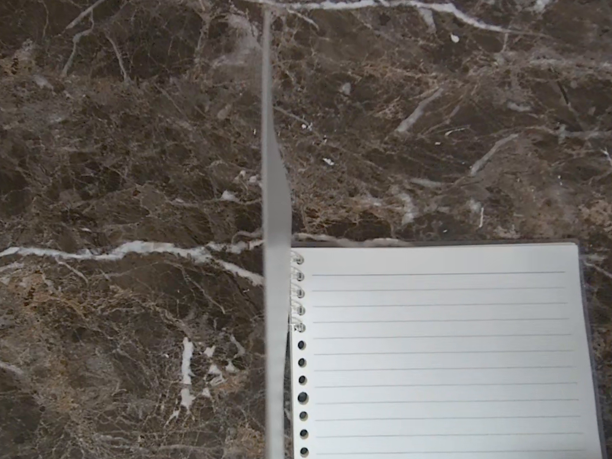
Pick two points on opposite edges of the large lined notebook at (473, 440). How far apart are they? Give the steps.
Actual span ≈ 17.9 cm
Edges: (293, 443), (600, 438)
Span in the image = √((600 − 293)² + (443 − 438)²) = 307 px
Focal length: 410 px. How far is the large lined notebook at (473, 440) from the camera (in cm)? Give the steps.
Distance from the camera = focal length × actual span ÷ span in the image = 410 × 17.9 ÷ 307 = 23.9 cm
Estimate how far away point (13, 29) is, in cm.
28.9
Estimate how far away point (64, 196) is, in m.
0.27
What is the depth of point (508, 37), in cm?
28.2
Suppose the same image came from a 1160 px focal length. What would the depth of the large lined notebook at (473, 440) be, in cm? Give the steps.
Distance from the camera = focal length × actual span ÷ span in the image = 1160 × 17.9 ÷ 307 = 67.6 cm
